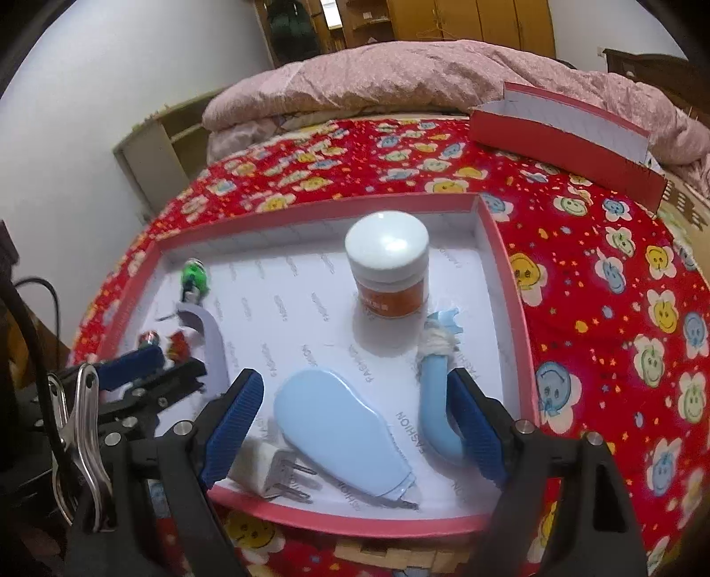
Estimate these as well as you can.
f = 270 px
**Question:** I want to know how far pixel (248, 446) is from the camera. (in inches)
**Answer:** I'd estimate 4.0 inches.

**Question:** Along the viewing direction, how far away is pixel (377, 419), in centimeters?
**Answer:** Somewhere near 11.1 centimeters.

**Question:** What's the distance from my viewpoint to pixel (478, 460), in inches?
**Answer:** Estimated at 3.0 inches.

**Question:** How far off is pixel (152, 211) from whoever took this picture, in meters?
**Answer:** 1.212 meters, roughly.

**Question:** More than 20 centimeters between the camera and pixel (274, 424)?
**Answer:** No.

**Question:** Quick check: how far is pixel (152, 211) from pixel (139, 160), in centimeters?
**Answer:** It comes to 34.3 centimeters.

